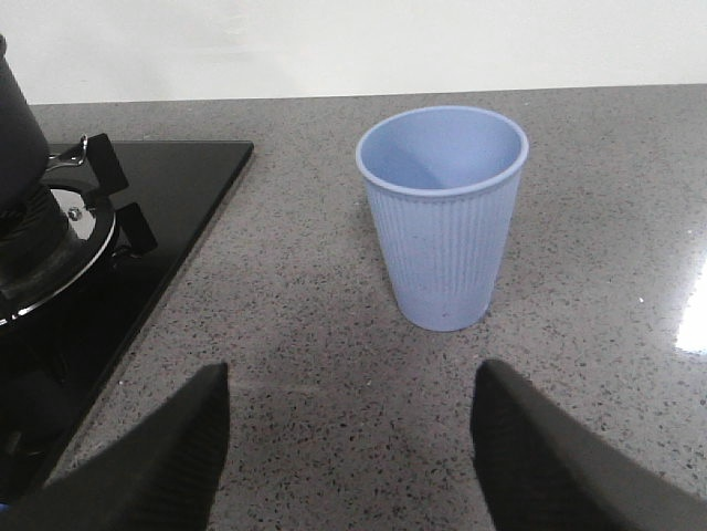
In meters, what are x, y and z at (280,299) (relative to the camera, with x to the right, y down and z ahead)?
(-0.051, 0.029, 0.352)

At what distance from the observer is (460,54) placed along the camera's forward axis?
20.45 inches

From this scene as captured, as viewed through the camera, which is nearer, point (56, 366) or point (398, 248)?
point (398, 248)

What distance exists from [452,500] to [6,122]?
340 mm

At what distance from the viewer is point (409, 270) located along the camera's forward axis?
0.280 m

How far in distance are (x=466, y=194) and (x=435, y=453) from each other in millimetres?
124

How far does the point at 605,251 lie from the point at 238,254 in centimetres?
25.0

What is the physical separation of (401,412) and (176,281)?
0.625 ft

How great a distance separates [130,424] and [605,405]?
0.246 m

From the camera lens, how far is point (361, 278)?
1.173 ft

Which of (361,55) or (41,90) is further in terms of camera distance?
(41,90)

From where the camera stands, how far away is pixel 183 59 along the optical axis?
0.571 meters

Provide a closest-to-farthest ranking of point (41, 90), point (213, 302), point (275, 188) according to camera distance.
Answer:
point (213, 302), point (275, 188), point (41, 90)

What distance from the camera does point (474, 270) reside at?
0.275 meters

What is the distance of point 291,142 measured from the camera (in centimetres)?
51.1

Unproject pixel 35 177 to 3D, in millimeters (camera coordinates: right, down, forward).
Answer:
(-216, -51, 367)

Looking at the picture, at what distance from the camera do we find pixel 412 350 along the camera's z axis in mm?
307

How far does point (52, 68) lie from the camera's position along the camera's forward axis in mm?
598

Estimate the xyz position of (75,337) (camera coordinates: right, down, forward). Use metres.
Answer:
(-0.176, 0.052, 0.340)

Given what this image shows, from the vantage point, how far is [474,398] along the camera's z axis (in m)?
0.116

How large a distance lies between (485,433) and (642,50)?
0.490 metres

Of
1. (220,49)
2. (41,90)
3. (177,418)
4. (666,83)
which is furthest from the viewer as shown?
(41,90)

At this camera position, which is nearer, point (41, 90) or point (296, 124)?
point (296, 124)
